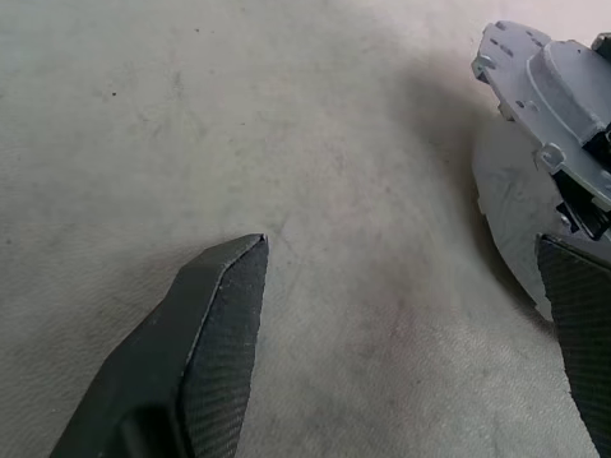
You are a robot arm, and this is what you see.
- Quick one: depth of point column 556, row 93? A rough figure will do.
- 5 inches
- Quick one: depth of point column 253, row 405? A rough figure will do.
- 3 inches
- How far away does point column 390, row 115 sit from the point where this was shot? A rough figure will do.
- 6 inches
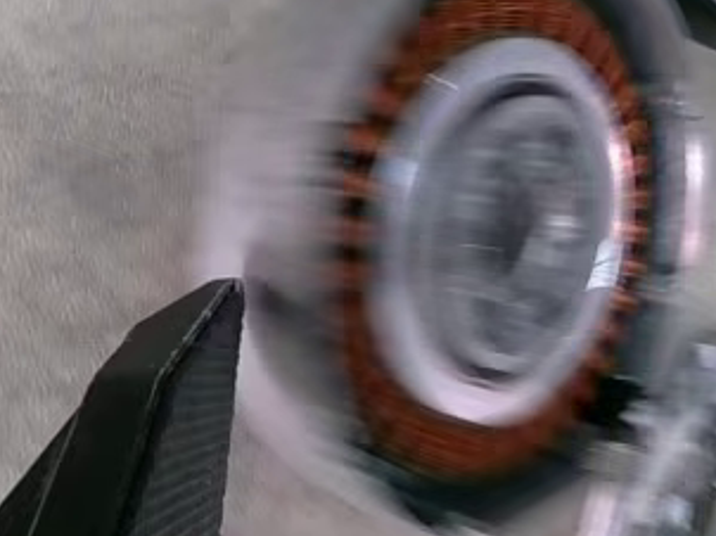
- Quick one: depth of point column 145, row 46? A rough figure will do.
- 5 inches
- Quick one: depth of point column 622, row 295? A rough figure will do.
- 6 inches
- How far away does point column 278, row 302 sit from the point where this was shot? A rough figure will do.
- 4 inches
